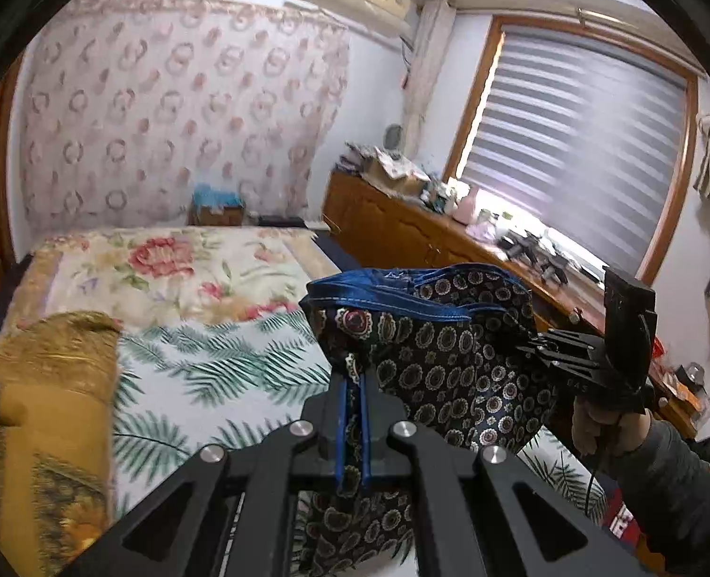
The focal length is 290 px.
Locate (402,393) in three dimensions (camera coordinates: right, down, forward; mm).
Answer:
(25, 54, 142)

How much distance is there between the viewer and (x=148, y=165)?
1.341 metres

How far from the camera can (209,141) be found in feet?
4.969

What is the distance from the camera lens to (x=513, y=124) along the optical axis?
4.769 ft

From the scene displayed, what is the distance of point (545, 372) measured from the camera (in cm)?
19.3

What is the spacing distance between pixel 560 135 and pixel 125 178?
8.699 feet

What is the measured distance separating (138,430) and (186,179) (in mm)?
1828

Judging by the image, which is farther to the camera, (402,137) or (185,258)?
(402,137)

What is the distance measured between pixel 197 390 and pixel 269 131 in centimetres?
190.0

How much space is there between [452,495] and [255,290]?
0.946 metres

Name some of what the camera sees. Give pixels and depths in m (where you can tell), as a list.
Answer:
- golden pillow (42, 388)
- palm-leaf sheet (207, 374): 0.286 m
- small navy garment (453, 360)
- floral quilt (170, 266): 0.883 m

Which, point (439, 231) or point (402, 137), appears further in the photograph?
point (402, 137)

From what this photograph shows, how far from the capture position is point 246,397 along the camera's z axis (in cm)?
28.0

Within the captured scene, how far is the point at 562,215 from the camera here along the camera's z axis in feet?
4.345

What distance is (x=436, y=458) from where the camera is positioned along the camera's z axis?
0.062m

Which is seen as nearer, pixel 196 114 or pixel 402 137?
pixel 196 114

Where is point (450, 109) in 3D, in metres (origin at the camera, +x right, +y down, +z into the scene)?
(0.685, -1.290, 1.720)

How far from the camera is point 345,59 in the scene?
5.355 feet
